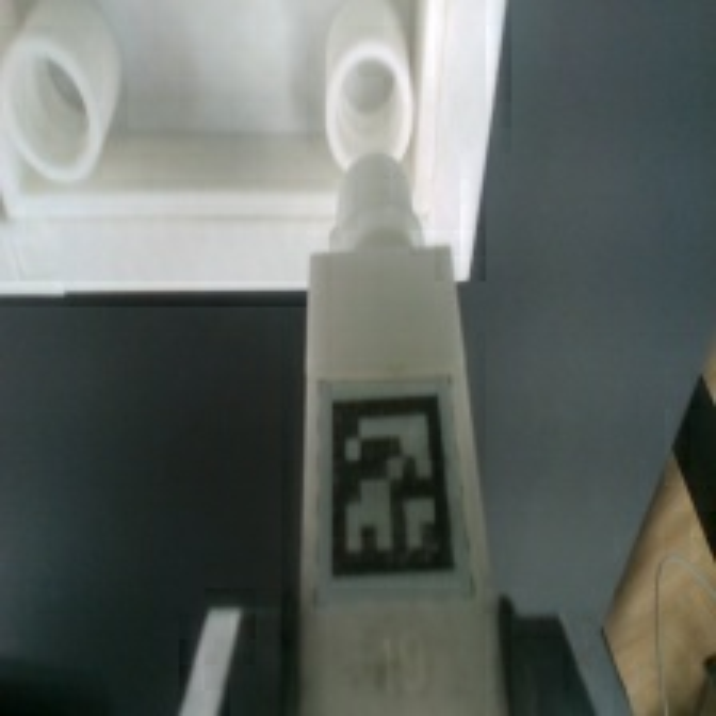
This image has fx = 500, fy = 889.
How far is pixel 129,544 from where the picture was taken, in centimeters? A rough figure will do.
roughly 32 centimeters
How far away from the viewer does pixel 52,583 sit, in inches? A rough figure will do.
roughly 13 inches
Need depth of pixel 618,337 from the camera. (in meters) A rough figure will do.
roughly 0.28 meters
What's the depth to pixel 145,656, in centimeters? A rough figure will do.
roughly 38 centimeters
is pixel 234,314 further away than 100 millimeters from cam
yes
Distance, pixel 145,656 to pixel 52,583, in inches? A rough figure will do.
roughly 3 inches
